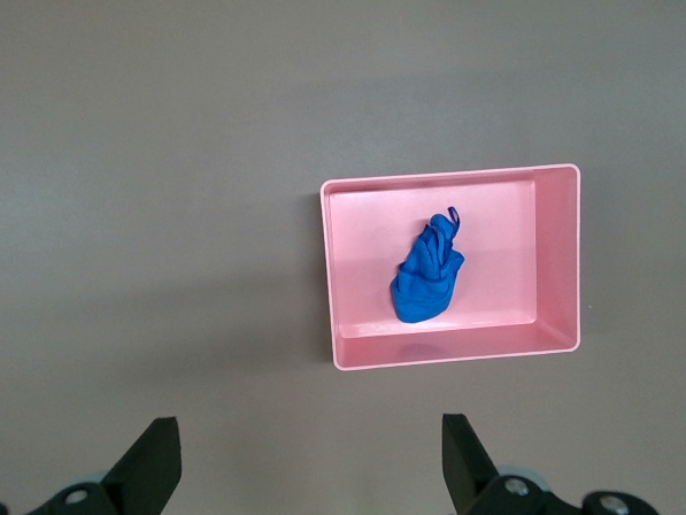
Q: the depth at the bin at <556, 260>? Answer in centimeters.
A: 60 centimeters
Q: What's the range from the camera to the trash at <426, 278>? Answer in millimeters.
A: 623 millimeters
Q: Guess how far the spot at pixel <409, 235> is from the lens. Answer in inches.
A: 25 inches
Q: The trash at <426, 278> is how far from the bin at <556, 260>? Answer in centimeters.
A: 18 centimeters
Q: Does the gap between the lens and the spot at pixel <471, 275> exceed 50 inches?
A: no
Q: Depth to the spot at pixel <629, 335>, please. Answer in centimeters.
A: 67 centimeters
